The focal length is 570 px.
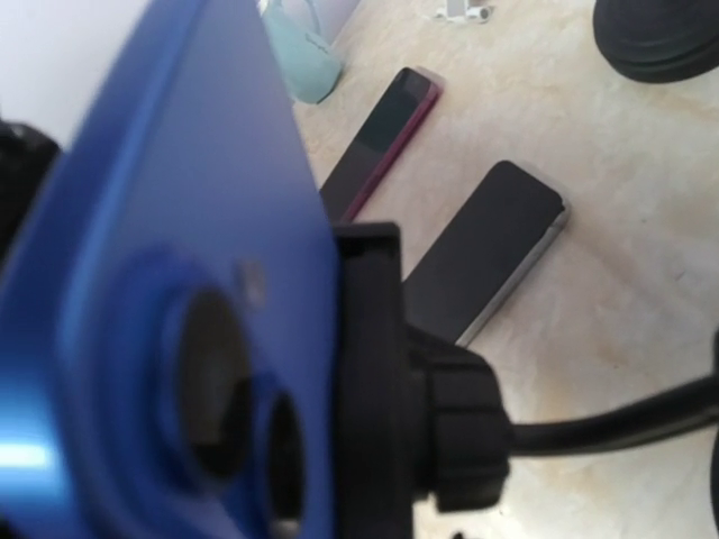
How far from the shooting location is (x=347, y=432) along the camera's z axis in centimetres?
8.3

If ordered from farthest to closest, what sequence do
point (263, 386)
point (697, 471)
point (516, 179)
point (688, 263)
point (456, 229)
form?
point (456, 229) > point (516, 179) > point (688, 263) > point (697, 471) > point (263, 386)

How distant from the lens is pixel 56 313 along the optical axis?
34 mm

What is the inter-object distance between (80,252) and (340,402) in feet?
0.187

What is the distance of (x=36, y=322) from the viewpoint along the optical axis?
0.110 feet

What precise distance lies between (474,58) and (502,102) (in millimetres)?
68

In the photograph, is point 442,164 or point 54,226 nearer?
point 54,226

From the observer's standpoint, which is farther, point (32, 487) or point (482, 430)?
point (482, 430)

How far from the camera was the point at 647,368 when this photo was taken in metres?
0.229

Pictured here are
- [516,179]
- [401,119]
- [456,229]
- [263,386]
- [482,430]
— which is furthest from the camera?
[401,119]

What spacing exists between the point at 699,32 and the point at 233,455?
302 millimetres

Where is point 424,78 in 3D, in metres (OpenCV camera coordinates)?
(0.057, -0.155, 0.449)

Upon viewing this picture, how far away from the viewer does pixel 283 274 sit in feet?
0.225

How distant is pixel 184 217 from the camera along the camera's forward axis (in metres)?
0.044

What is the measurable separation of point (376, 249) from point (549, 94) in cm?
27.9

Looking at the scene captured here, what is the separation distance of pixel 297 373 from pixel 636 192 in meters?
0.253

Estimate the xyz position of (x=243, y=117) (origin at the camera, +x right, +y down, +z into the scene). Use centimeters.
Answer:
(-1.2, -1.7, 6.0)

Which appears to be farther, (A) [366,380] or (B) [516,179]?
(B) [516,179]

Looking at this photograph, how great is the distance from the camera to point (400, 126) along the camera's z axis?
1.478 ft

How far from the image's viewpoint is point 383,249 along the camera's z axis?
0.114 m

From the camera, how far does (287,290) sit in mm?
69

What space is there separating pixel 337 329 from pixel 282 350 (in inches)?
1.37

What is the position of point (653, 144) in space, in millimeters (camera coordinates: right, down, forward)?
(152, -64, 268)
